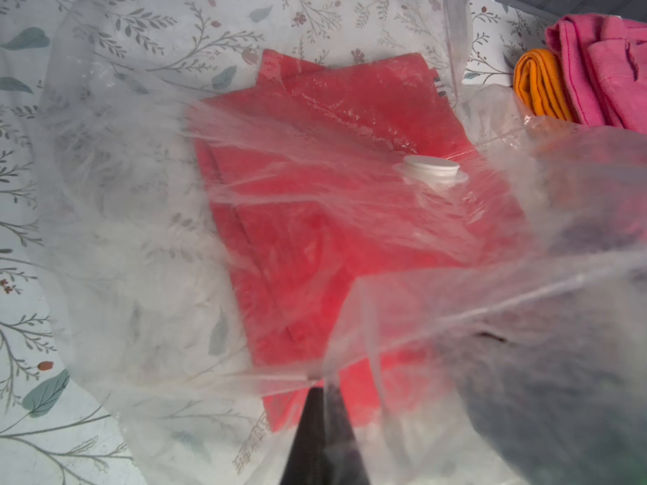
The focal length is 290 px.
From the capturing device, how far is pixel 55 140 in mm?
221

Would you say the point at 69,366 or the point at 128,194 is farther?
the point at 128,194

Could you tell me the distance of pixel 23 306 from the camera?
0.652 ft

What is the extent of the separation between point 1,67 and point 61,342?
0.201 meters

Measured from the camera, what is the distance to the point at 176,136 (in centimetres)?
24.6

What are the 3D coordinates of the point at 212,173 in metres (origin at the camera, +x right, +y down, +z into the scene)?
(-0.091, -0.053, 0.240)

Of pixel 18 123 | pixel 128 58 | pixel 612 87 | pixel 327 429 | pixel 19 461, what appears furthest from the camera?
pixel 612 87

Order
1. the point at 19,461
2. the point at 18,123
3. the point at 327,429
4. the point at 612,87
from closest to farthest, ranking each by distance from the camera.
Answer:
1. the point at 327,429
2. the point at 19,461
3. the point at 18,123
4. the point at 612,87

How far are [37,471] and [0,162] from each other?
0.198 m

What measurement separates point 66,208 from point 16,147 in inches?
2.19

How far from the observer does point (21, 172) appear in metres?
0.211

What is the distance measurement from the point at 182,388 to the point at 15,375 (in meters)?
0.103

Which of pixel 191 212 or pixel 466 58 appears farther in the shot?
pixel 466 58

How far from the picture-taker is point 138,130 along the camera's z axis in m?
0.239

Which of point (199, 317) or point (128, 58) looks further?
point (128, 58)

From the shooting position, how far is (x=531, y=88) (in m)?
0.351

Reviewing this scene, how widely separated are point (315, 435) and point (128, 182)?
0.236 m

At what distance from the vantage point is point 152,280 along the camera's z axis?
0.721ft

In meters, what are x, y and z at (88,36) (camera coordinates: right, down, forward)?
(-0.198, -0.163, 0.241)

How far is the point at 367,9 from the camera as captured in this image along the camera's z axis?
0.332 m

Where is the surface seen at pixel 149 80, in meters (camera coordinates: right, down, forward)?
(-0.151, -0.131, 0.249)

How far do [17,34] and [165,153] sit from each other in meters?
0.140

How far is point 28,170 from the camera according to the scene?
213mm
